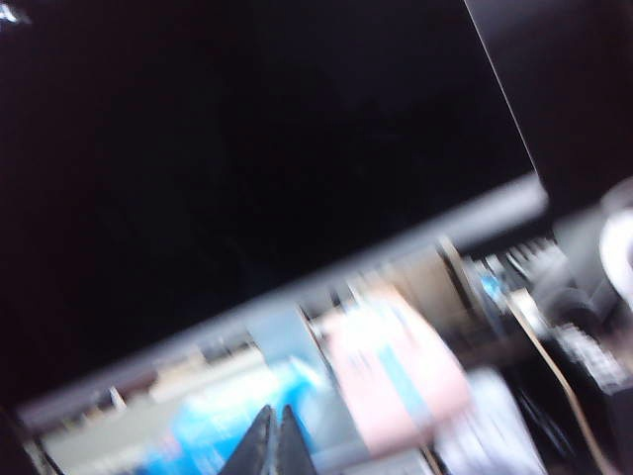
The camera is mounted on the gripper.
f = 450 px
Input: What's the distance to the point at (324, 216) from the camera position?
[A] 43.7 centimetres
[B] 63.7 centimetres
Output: [A] 43.7 centimetres
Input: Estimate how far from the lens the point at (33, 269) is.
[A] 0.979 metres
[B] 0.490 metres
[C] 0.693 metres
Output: [B] 0.490 metres
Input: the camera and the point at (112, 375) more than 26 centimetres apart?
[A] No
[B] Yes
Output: [B] Yes
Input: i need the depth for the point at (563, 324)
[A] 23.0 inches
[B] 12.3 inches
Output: [A] 23.0 inches
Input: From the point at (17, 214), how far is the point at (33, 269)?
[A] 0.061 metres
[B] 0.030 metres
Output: [A] 0.061 metres
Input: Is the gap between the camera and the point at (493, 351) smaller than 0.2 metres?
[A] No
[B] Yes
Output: [A] No
